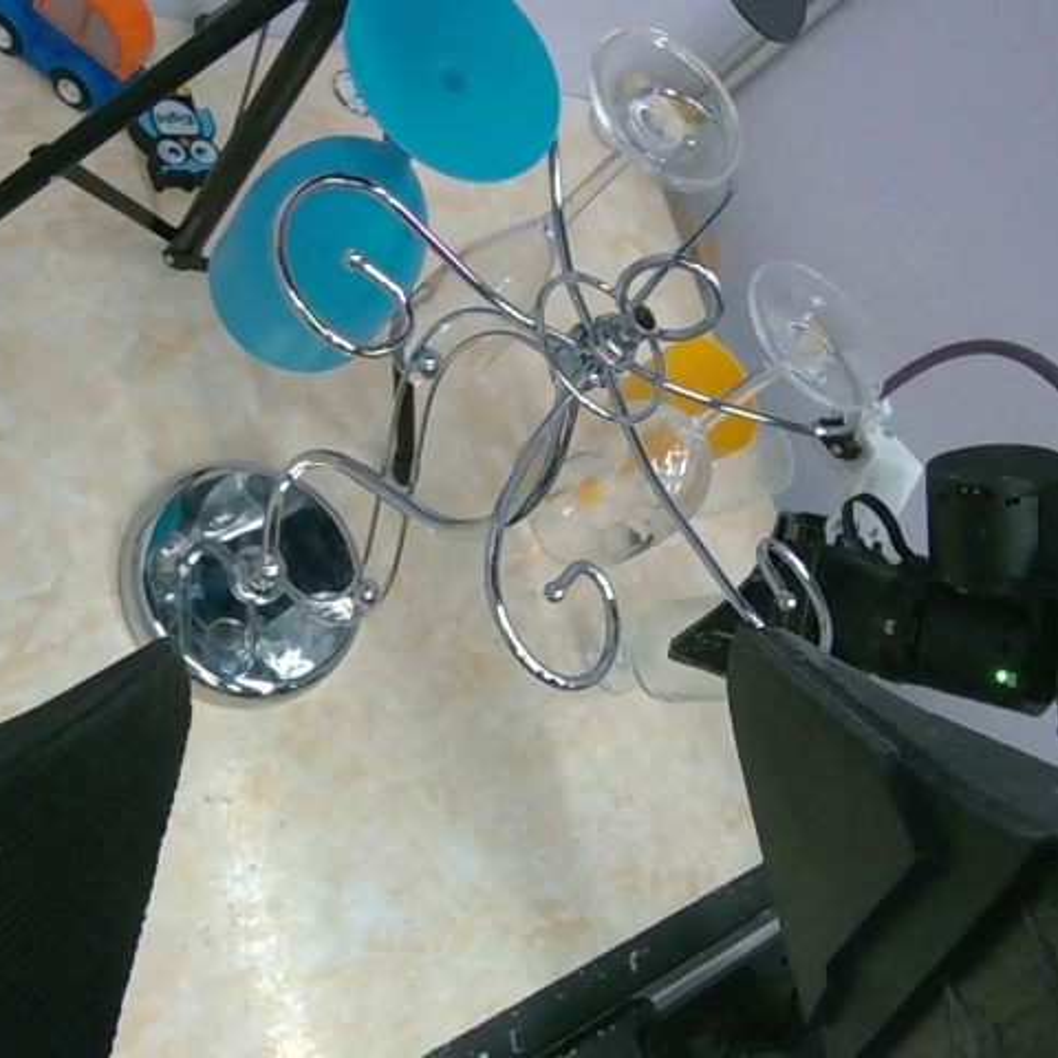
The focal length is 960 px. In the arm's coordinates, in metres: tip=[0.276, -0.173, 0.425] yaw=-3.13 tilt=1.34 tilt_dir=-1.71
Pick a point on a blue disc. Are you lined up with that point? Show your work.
Blue disc: at (446, 56)
Spot straight below the gripper: (15, 857)
Error right in the image ≈ 0.027 m
Error up in the image ≈ 0.214 m
Image right, in the arm's axes = (cos(yaw), sin(yaw)) = (cos(-3.13), sin(-3.13)) = (-1.000, -0.012)
Image up, in the arm's axes = (-sin(yaw), cos(yaw)) = (0.012, -1.000)
Move = error right * image right + error up * image up = 0.027 * (-1.000, -0.012) + 0.214 * (0.012, -1.000) = (-0.024, -0.214) m
New position = tip + move = (0.276, -0.173) + (-0.024, -0.214) = (0.252, -0.387) m
Length of the move = sqrt((-0.024)^2 + (-0.214)^2) = 0.215 m
Lined up (within 0.02 m)? 0.215 >= 0.02, so no
